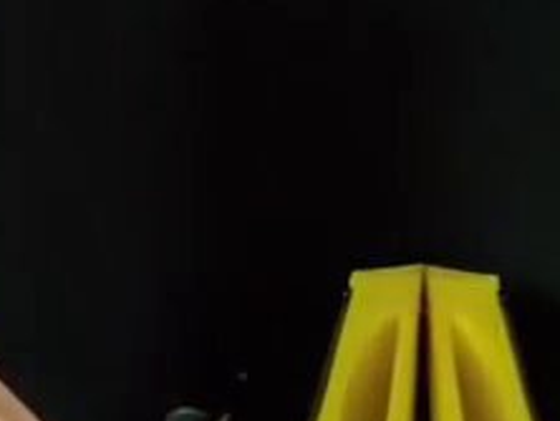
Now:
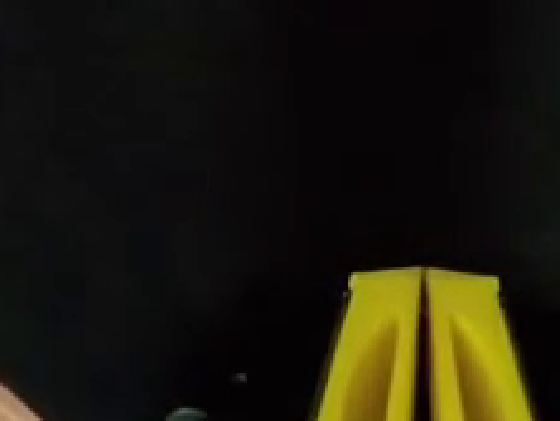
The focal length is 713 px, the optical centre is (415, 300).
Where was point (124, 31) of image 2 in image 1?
[140, 18]
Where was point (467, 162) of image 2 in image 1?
[467, 152]
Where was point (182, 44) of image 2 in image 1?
[196, 32]
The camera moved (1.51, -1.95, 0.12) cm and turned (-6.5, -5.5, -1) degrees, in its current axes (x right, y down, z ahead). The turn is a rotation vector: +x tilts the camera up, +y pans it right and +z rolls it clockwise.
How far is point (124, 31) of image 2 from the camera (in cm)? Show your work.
Match in image 1: (140, 18)
Lens distortion: too large to triangulate
Estimated depth ≈ 12.6 cm
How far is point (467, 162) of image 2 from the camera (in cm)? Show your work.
Match in image 1: (467, 152)
Lens distortion: small
Without the rotation = (467, 152) rotated by (6.5, 5.5, 1) degrees = (543, 64)
Disparity in y = 64 - 162 = -98 px
Pixels from centre = 64 - 300 = -236 px
Depth = (focal length × move down - pixels from centre × move ahead) / disparity = (713 × (-1.95) - (-236) × 0.12) / (-98) = (-1390.35 - (-28.32)) / (-98) = -1362.03 / (-98) = 13.9 cm
